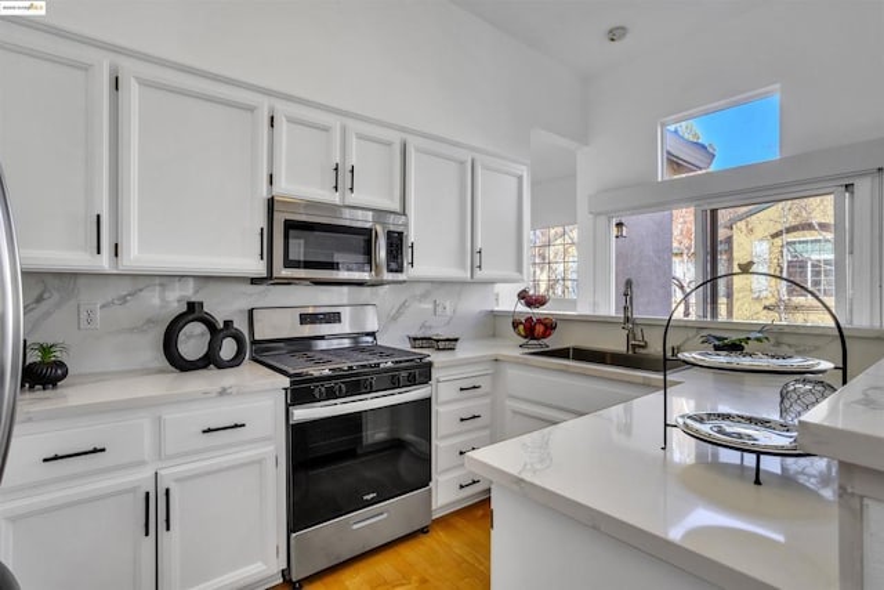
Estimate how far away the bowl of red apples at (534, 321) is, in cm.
293.0
